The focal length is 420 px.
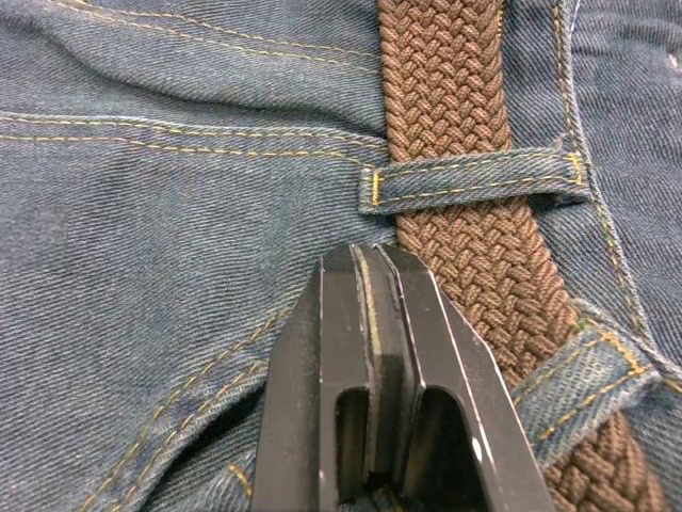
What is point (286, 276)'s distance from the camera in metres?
0.095

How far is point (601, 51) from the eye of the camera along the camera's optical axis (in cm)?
11.5

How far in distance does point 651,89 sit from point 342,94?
0.281 feet

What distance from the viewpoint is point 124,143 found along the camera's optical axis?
0.336ft

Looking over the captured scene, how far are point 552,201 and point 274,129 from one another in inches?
2.78

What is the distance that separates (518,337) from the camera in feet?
0.272

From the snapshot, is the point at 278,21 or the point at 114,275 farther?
the point at 278,21

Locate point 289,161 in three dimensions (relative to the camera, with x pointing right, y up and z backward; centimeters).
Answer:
(-1.2, 2.3, -10.4)

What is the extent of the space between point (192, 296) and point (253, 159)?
3.7cm

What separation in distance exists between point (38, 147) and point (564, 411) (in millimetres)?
130

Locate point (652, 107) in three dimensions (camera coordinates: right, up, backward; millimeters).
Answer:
(85, 40, -112)

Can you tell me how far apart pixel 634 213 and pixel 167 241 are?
0.112 meters

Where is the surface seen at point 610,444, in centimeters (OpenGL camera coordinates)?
(4.4, -3.1, -6.7)

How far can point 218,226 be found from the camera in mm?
98

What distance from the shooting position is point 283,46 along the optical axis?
118mm

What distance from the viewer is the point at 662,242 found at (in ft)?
0.321

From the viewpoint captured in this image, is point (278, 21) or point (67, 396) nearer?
point (67, 396)

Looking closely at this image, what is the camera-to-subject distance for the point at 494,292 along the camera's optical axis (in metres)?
0.088

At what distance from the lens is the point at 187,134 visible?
10.4cm

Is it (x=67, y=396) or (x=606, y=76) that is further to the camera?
(x=606, y=76)

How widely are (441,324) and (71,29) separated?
0.125 m
